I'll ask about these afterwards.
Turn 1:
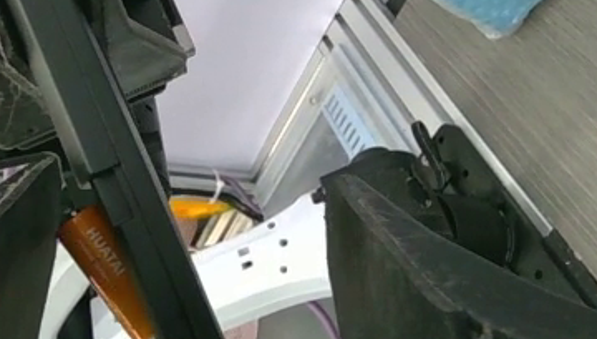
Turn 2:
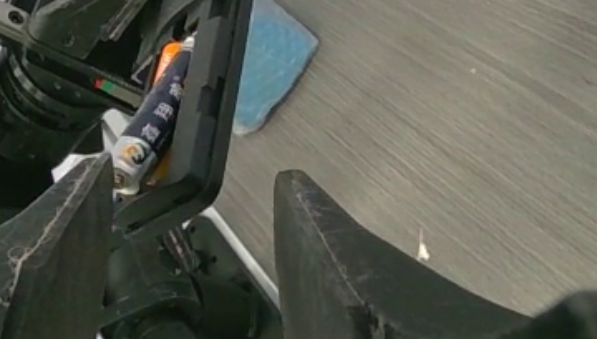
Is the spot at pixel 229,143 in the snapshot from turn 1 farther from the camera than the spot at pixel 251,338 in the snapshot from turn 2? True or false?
true
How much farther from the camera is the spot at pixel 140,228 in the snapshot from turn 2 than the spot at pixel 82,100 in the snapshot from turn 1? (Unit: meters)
0.053 metres
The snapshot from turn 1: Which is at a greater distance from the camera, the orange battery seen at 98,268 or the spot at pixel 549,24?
the spot at pixel 549,24
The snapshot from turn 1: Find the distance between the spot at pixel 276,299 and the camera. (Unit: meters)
0.498 metres
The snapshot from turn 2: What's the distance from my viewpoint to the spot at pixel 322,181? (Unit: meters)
0.566 metres
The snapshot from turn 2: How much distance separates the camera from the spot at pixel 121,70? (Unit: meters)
0.249 metres
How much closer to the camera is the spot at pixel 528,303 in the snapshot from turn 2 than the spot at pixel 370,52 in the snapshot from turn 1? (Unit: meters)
0.273 metres
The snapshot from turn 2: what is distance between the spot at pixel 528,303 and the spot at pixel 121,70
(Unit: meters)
0.301 metres
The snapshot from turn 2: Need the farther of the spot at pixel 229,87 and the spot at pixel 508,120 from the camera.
the spot at pixel 508,120
